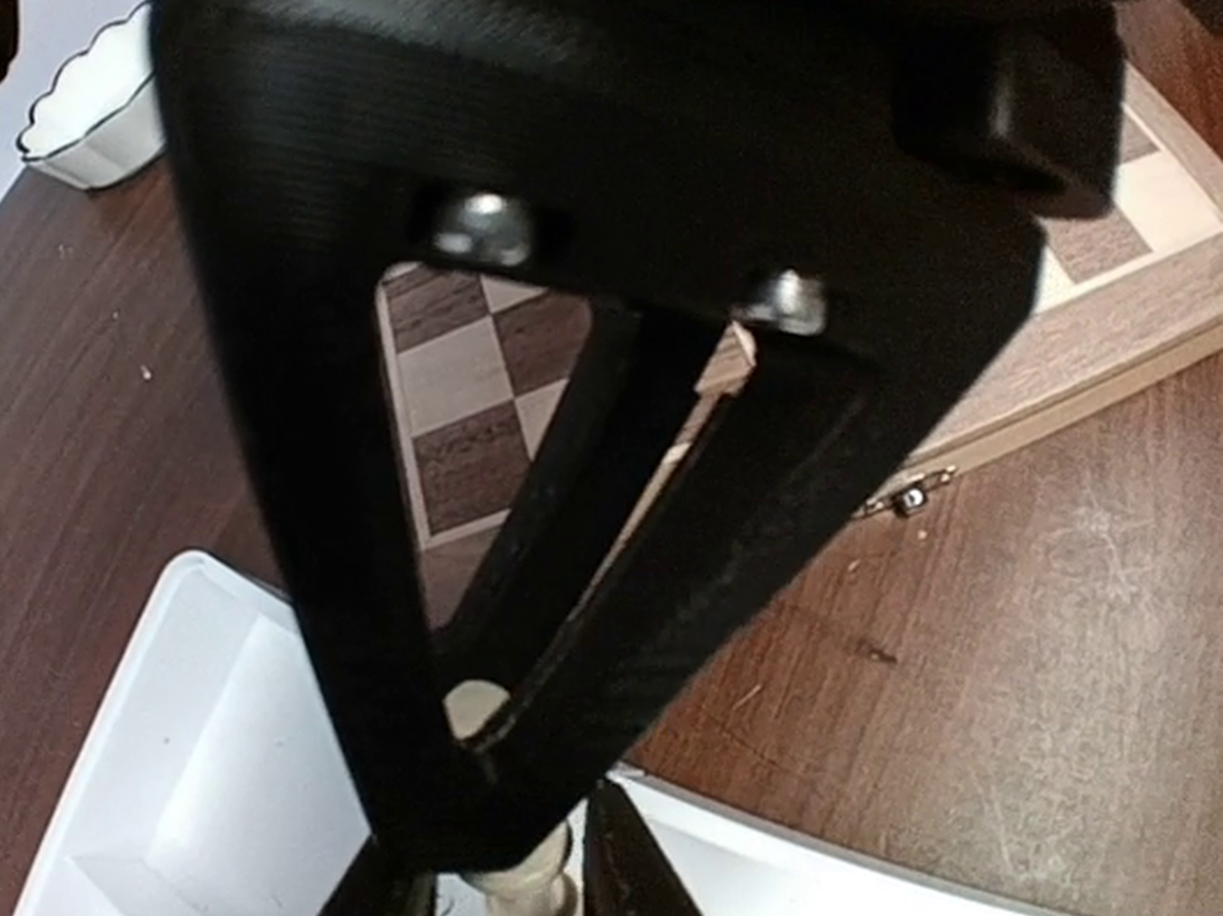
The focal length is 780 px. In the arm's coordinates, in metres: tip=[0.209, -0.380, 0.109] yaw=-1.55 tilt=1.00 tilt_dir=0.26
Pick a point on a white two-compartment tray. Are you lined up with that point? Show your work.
White two-compartment tray: at (209, 824)
Where the gripper would land, going straight down: (512, 816)
Gap right in the image ~ -0.131 m
Gap up in the image ~ -0.006 m
Image right, in the arm's axes = (cos(yaw), sin(yaw)) = (cos(-1.55), sin(-1.55)) = (0.021, -1.000)
Image up, in the arm's axes = (-sin(yaw), cos(yaw)) = (1.000, 0.021)
Move = gap right * image right + gap up * image up = -0.131 * (0.021, -1.000) + (-0.006) * (1.000, 0.021) = (-0.009, 0.131) m
Goal = tip + move = (0.209, -0.380) + (-0.009, 0.131) = (0.200, -0.249) m
Length of the move = sqrt((-0.009)**2 + 0.131**2) = 0.131 m
Lined up (within 0.02 m)? 0.131 >= 0.02, so no
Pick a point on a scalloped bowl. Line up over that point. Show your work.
Scalloped bowl: at (95, 135)
Where the gripper would land, going straight down: (512, 816)
Gap right in the image ~ -0.246 m
Gap up in the image ~ 0.302 m
Image right, in the arm's axes = (cos(yaw), sin(yaw)) = (cos(-1.55), sin(-1.55)) = (0.021, -1.000)
Image up, in the arm's axes = (-sin(yaw), cos(yaw)) = (1.000, 0.021)
Move = gap right * image right + gap up * image up = -0.246 * (0.021, -1.000) + 0.302 * (1.000, 0.021) = (0.297, 0.252) m
Goal = tip + move = (0.209, -0.380) + (0.297, 0.252) = (0.506, -0.128) m
Length of the move = sqrt(0.297**2 + 0.252**2) = 0.390 m
Lined up before the move (within 0.02 m)? 0.390 >= 0.02, so no
